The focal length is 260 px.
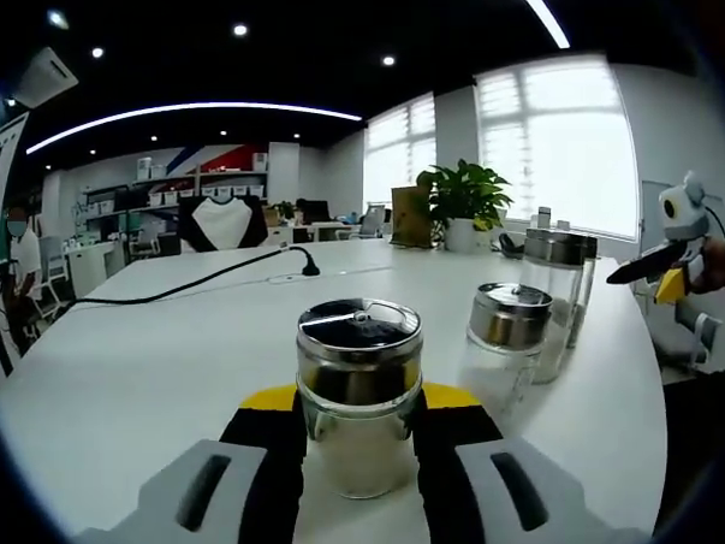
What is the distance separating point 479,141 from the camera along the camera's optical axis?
228.1 centimetres

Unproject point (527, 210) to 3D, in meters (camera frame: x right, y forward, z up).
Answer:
(1.591, 2.014, 0.601)

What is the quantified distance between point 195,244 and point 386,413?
45.96 inches

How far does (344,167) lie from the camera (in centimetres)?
479.6

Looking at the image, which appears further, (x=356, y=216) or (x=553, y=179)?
(x=356, y=216)

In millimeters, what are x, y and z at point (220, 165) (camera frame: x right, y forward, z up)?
(-2859, 4191, 2153)

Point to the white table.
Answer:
[149,361]

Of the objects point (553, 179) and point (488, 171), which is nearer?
point (488, 171)

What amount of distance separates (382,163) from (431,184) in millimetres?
3267

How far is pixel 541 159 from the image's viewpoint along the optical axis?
5.783 feet

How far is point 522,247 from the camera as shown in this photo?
2.481 ft

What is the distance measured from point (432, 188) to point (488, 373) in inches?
36.68

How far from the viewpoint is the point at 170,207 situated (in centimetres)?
367.4

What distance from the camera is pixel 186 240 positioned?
92.0 cm

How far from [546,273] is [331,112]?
4.117 meters

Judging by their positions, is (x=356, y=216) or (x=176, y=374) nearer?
(x=176, y=374)

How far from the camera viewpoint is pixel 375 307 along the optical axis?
0.095m

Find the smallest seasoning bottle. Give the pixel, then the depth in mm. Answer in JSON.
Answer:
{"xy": [360, 391], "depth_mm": 69}

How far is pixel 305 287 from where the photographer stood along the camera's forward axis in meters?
0.430
